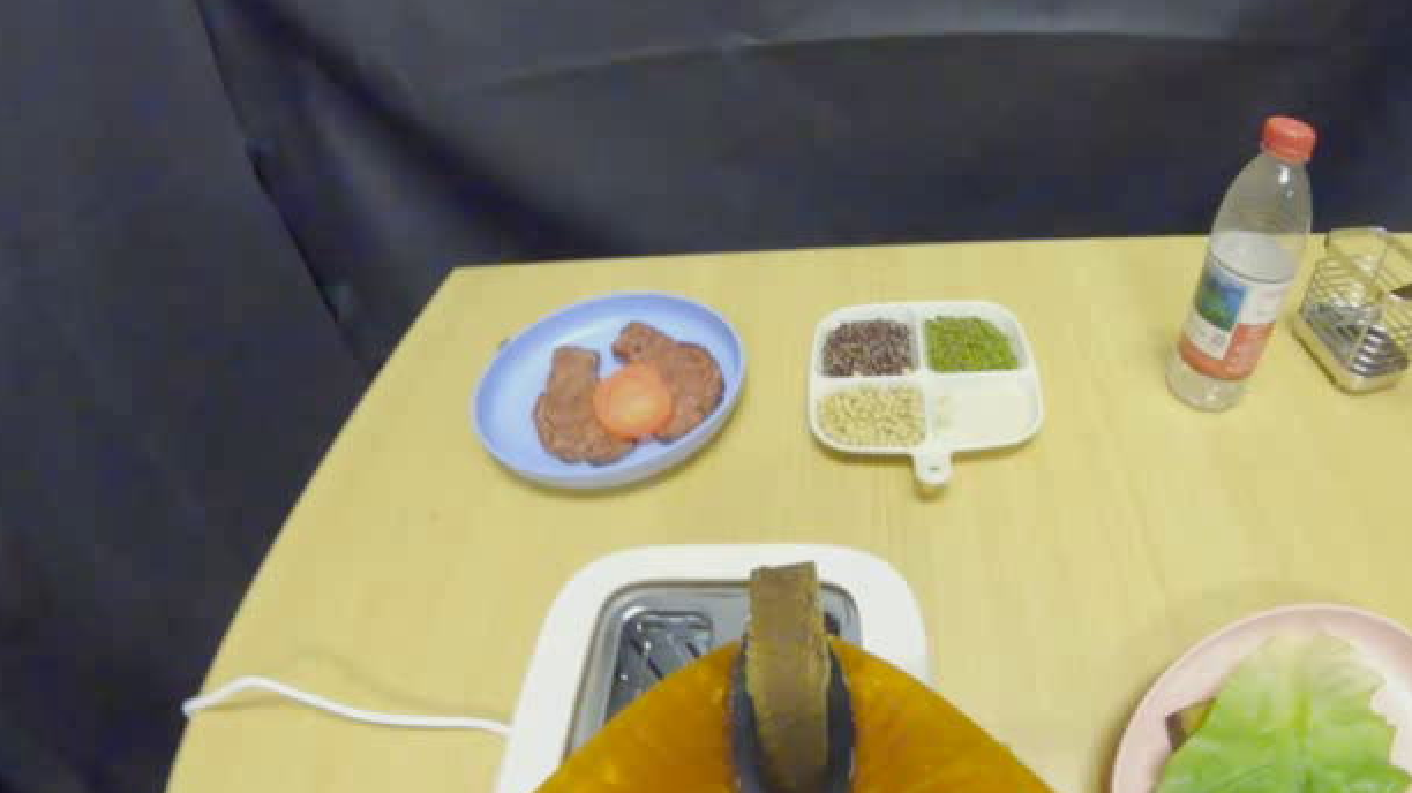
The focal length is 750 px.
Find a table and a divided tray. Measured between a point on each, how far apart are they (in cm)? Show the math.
Table: pixel (1073, 535), depth ≈ 40.7 cm
Divided tray: pixel (928, 379), depth ≈ 50.6 cm
Difference across the image ≈ 12.7 cm
Depth difference = 50.6 - 40.7 = 9.9 cm
Straight-line distance = sqrt(difference across the image^2 + depth difference^2) = sqrt(12.7^2 + 9.9^2) = 16.1 cm
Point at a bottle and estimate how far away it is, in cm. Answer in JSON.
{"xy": [1242, 270], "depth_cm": 41.0}
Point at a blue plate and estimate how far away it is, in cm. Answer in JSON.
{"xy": [520, 386], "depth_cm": 52.8}
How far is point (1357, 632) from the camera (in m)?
0.28
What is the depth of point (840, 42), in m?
0.68
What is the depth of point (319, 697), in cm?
31.1
